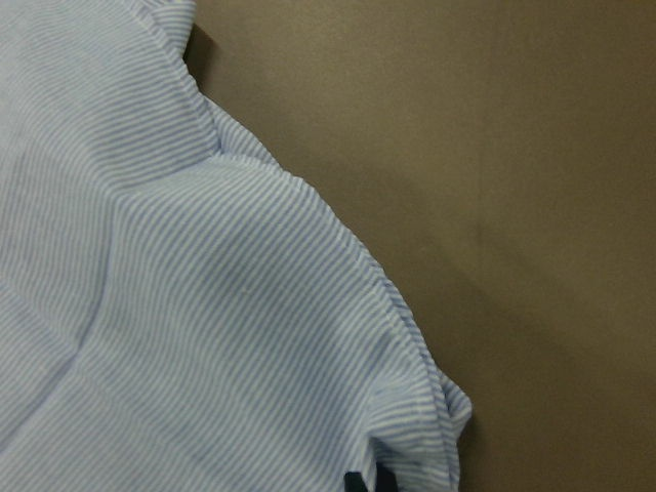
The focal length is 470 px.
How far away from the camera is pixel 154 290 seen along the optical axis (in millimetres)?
167

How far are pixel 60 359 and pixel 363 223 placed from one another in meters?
0.133

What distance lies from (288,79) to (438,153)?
7.1 cm

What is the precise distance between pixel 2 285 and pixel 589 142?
238mm

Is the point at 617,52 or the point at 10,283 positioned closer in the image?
the point at 617,52

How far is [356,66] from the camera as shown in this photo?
0.193 m

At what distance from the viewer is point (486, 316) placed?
169 millimetres

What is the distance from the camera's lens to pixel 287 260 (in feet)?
0.518

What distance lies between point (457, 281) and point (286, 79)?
109 mm

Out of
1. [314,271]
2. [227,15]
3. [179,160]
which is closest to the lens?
[314,271]

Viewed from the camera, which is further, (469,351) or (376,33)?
(376,33)

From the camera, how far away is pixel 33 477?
0.582 feet

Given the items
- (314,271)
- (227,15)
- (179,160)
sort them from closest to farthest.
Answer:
1. (314,271)
2. (179,160)
3. (227,15)

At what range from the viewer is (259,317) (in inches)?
6.30

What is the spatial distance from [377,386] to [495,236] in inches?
2.71

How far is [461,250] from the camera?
17.4cm

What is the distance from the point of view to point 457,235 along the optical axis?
0.574 feet

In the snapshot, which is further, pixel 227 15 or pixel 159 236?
pixel 227 15

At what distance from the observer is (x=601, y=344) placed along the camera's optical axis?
159 mm

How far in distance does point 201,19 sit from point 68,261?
12.0 cm

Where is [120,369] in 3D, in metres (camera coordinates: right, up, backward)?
(-0.081, -0.048, -0.183)

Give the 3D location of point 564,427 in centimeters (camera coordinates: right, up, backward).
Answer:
(7.9, -6.1, -15.8)

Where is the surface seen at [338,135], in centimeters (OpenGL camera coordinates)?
(0.4, 4.4, -19.1)
